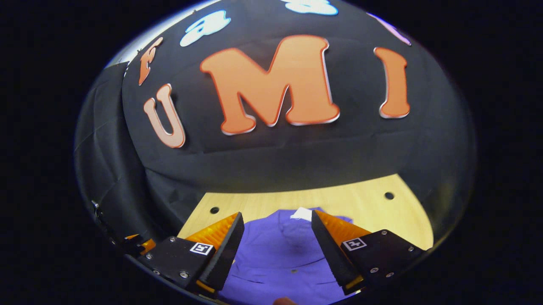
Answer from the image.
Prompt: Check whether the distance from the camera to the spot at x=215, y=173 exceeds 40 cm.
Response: yes

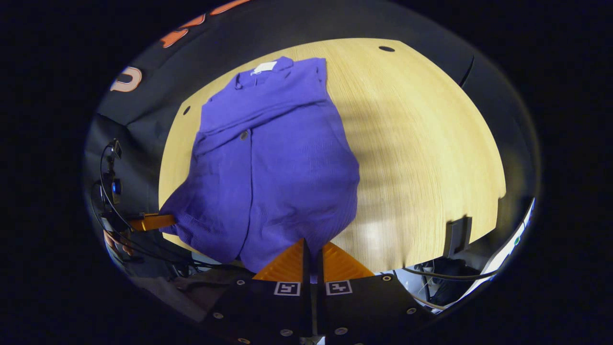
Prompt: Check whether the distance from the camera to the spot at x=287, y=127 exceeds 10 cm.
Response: yes

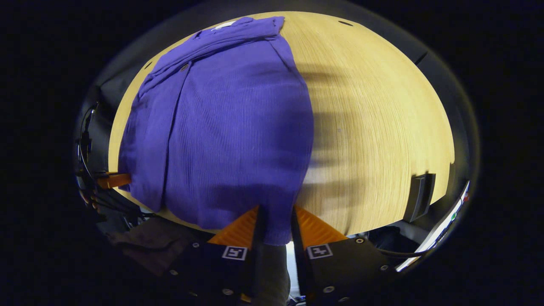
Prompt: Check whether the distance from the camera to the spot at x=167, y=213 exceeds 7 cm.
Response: yes

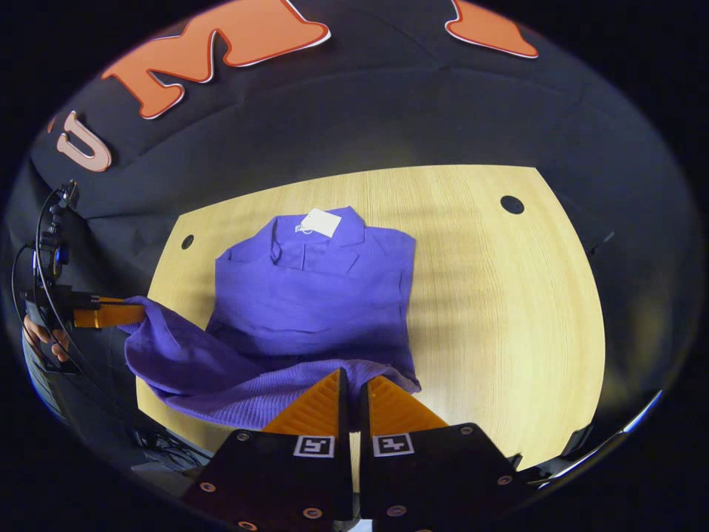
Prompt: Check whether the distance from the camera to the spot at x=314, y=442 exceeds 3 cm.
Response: yes

